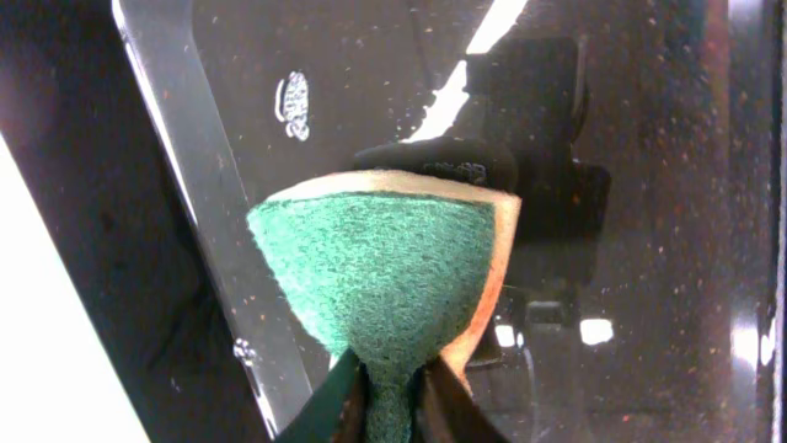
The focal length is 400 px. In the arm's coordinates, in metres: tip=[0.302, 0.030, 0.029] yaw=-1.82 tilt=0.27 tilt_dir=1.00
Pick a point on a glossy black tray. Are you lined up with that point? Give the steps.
Glossy black tray: at (640, 185)
Spot straight below the gripper: (389, 366)
Offset right in the image ≈ 0.057 m
Offset up in the image ≈ 0.039 m
Image right, in the arm's axes = (cos(yaw), sin(yaw)) = (cos(-1.82), sin(-1.82)) = (-0.247, -0.969)
Image up, in the arm's axes = (-sin(yaw), cos(yaw)) = (0.969, -0.247)
Move = offset right × image right + offset up × image up = 0.057 × (-0.247, -0.969) + 0.039 × (0.969, -0.247) = (0.024, -0.065) m
New position = tip + move = (0.302, 0.030) + (0.024, -0.065) = (0.326, -0.035) m
Length of the move = √(0.024² + (-0.065)²) = 0.069 m
Lined up (within 0.02 m)? 0.069 ≥ 0.02, so no
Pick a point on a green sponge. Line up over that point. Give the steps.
Green sponge: at (381, 283)
Spot straight below the gripper: (389, 366)
Offset right in the image ≈ 0.000 m
Offset up in the image ≈ 0.027 m
Image right, in the arm's axes = (cos(yaw), sin(yaw)) = (cos(-1.82), sin(-1.82)) = (-0.247, -0.969)
Image up, in the arm's axes = (-sin(yaw), cos(yaw)) = (0.969, -0.247)
Move = offset right × image right + offset up × image up = 0.000 × (-0.247, -0.969) + 0.027 × (0.969, -0.247) = (0.026, -0.007) m
New position = tip + move = (0.302, 0.030) + (0.026, -0.007) = (0.328, 0.023) m
Length of the move = √(0.026² + (-0.007)²) = 0.027 m
Already lined up (within 0.02 m)? 0.027 ≥ 0.02, so no
